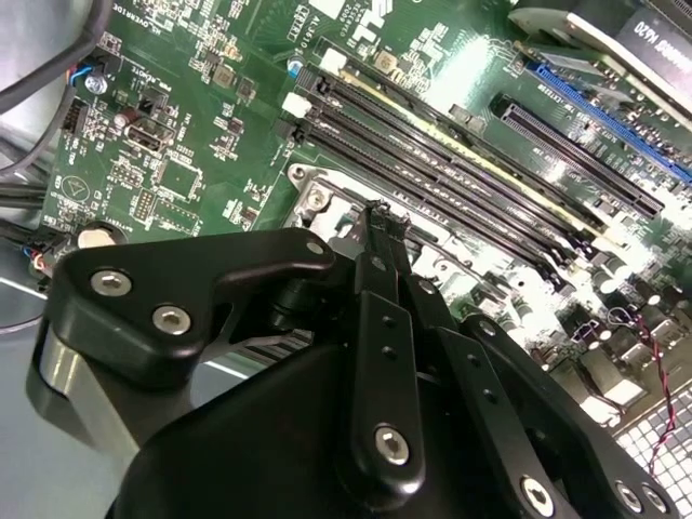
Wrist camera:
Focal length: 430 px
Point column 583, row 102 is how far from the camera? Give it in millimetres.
162 mm.
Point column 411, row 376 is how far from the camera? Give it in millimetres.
81 mm.
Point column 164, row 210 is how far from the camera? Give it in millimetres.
199 mm.
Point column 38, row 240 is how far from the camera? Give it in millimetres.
192 mm.
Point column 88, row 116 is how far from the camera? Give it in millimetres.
177 mm.
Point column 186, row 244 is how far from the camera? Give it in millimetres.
92 mm.
